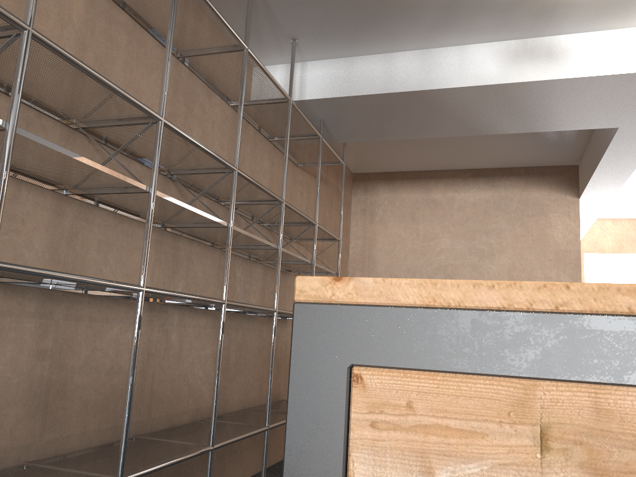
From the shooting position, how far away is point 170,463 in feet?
6.19

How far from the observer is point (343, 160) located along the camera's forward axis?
405cm

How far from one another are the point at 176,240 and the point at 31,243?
33.3 inches

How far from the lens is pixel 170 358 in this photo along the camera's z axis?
101 inches

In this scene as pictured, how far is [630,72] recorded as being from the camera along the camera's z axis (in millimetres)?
2732

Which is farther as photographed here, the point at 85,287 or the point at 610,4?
the point at 610,4

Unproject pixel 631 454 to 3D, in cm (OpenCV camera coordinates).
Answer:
(23, 16, 40)

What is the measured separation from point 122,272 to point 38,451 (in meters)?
0.71

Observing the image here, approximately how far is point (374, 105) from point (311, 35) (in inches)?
22.0

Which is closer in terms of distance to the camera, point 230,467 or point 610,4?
point 610,4

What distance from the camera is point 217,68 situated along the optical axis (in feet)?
8.89

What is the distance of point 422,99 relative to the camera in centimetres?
317

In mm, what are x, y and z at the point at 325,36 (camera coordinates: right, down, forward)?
(39, -1101, 3016)

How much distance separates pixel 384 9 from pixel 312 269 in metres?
1.52

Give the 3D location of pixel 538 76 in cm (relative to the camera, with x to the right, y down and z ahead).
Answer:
(115, -84, 287)

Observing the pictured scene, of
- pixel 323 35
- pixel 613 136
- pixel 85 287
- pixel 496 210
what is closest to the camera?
pixel 85 287

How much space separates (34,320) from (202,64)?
1461 mm

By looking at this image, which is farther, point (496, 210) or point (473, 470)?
point (496, 210)

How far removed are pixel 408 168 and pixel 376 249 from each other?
880mm

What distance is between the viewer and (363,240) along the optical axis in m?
5.60

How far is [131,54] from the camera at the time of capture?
2279mm

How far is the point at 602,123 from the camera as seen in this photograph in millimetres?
3351

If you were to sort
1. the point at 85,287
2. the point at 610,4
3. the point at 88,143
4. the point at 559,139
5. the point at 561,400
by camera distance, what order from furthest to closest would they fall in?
1. the point at 559,139
2. the point at 610,4
3. the point at 88,143
4. the point at 85,287
5. the point at 561,400
